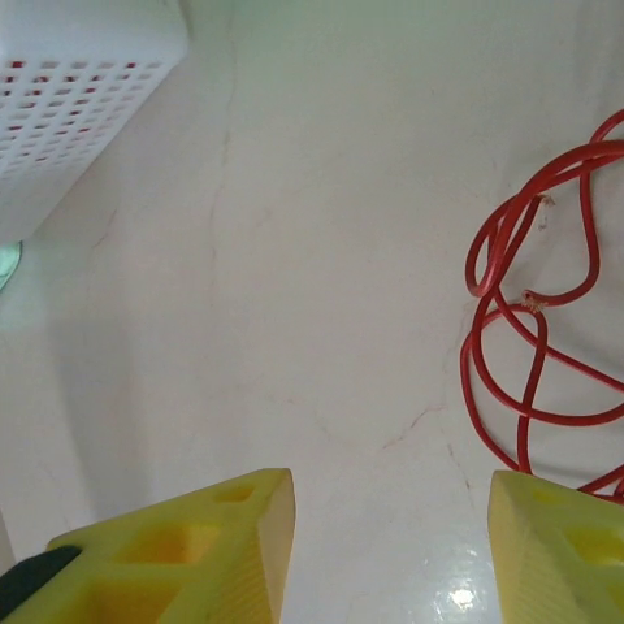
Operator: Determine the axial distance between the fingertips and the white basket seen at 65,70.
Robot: Approx. 18 centimetres.
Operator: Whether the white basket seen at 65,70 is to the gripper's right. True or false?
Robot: False.
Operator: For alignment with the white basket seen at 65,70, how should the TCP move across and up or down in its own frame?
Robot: Left 15 centimetres; up 7 centimetres.
